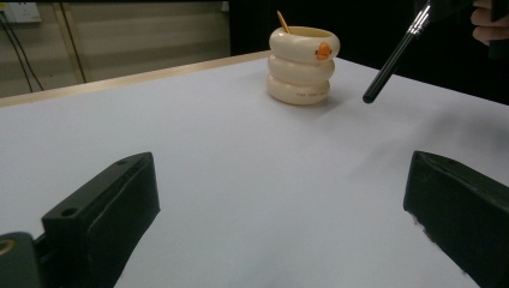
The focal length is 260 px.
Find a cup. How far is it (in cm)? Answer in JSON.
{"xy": [304, 49], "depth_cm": 34.3}
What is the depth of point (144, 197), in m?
0.08
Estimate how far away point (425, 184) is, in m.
0.07
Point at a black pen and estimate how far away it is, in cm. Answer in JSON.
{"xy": [419, 23], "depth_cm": 23.4}
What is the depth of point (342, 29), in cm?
107.8
